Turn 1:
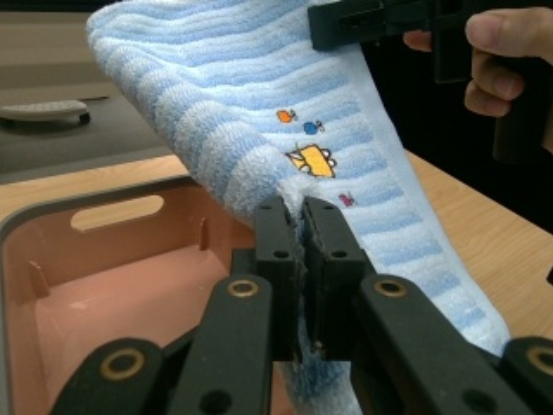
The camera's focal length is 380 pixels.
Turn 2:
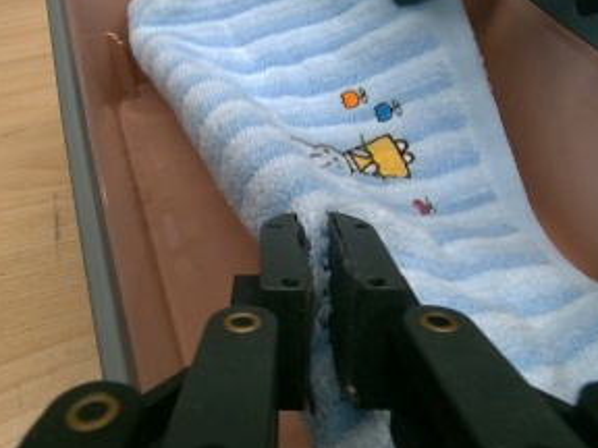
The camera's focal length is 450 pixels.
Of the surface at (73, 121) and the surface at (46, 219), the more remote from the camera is the surface at (46, 219).
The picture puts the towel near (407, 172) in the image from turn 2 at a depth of 19.2 cm.
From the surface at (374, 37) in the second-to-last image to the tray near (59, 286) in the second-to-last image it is 32.8 cm.
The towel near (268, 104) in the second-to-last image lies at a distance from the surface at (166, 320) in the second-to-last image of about 21.5 cm.
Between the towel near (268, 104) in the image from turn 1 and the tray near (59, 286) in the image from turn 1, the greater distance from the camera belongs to the tray.
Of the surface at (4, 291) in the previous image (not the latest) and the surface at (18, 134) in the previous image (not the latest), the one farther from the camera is the surface at (18, 134) in the previous image (not the latest).
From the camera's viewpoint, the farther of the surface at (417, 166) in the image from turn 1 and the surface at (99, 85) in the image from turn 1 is the surface at (99, 85) in the image from turn 1.
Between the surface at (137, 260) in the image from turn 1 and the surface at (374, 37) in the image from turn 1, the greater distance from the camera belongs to the surface at (137, 260) in the image from turn 1.
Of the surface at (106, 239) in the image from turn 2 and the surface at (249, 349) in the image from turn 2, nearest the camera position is the surface at (249, 349) in the image from turn 2.
